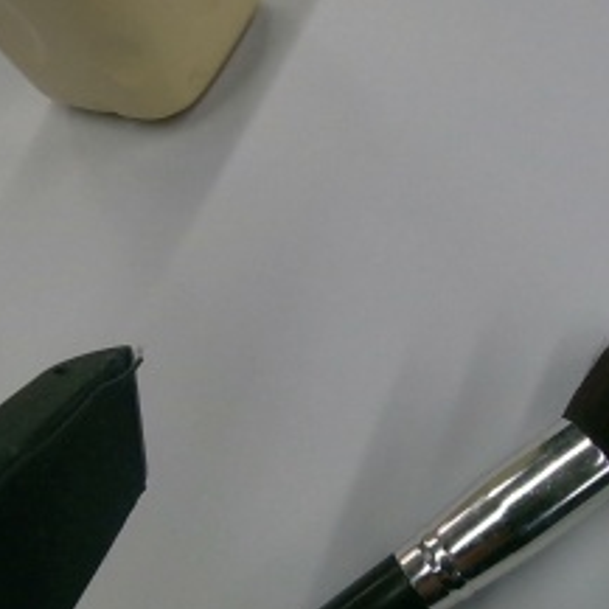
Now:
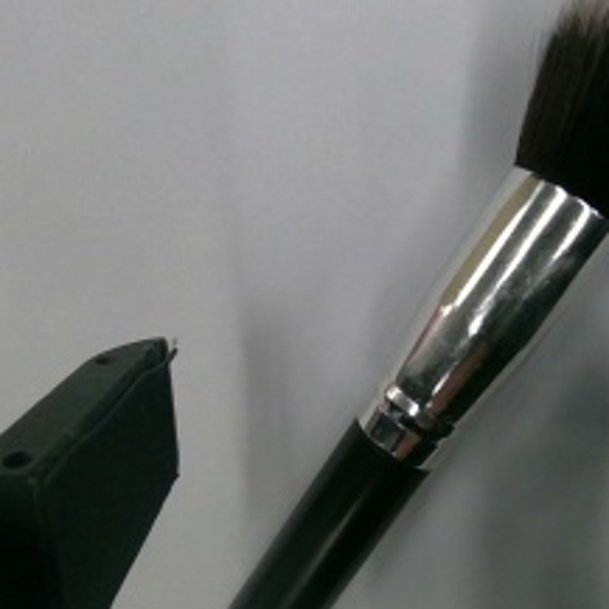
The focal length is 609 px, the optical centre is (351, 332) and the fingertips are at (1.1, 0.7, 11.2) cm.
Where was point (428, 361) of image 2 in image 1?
[463, 524]
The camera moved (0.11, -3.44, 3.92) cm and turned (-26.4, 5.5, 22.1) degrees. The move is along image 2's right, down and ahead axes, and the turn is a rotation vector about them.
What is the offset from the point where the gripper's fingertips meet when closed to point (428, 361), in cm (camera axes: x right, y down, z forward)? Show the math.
In image 1: (463, 524)
Lens distortion: small
With the camera's turn undone = (463, 524) rotated by (26.4, -5.5, -22.1) degrees = (410, 199)
Shift in y = 199 - 361 = -162 px
Pixels from centre = 199 - 332 = -133 px
Depth = (focal length · move down - pixels from centre · move ahead) / shift = (609 · (-3.44) - (-133) · 3.92) / (-162) = (-2094.96 - (-521.36)) / (-162) = -1573.6 / (-162) = 9.7 cm
Right of the camera = (x - centre x) · depth / focal length = (428 - 351) · 9.7 / 609 = 1.2 cm
Down from the camera = (y - centre y) · depth / focal length = (361 - 332) · 9.7 / 609 = 0.5 cm
From the fingertips = (right, down, depth) - fingertips = (1.2, 0.5, 9.7) - (1.1, 0.7, 11.2) = (0.1, -0.2, -1.5) cm
If I closed now, would that point be between the fingertips? yes
